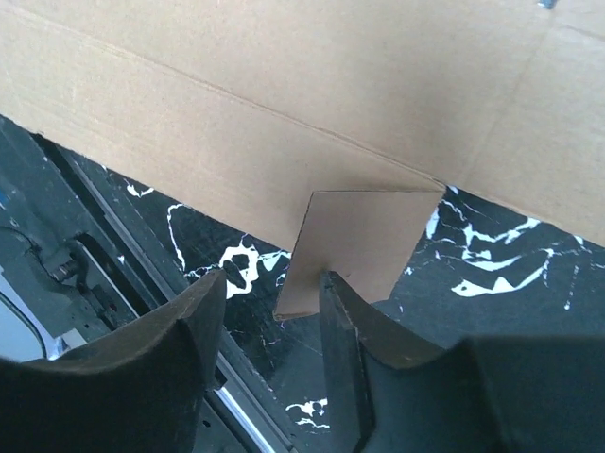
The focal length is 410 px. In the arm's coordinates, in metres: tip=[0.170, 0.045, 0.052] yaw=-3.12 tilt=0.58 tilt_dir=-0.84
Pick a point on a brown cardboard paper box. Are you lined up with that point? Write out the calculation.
Brown cardboard paper box: pixel (258, 103)
Going straight down, the gripper lands at: (309, 232)
Offset right in the image ≈ -0.023 m
Offset up in the image ≈ 0.056 m
Image right, in the arm's axes = (cos(yaw), sin(yaw)) = (cos(-3.12), sin(-3.12)) = (-1.000, -0.022)
Image up, in the arm's axes = (-sin(yaw), cos(yaw)) = (0.022, -1.000)
Move = offset right × image right + offset up × image up = -0.023 × (-1.000, -0.022) + 0.056 × (0.022, -1.000) = (0.024, -0.055) m
Target = tip + move = (0.170, 0.045) + (0.024, -0.055) = (0.194, -0.010) m
Distance to move = √(0.024² + (-0.055)²) = 0.060 m
Lined up (within 0.02 m)? 0.060 ≥ 0.02, so no
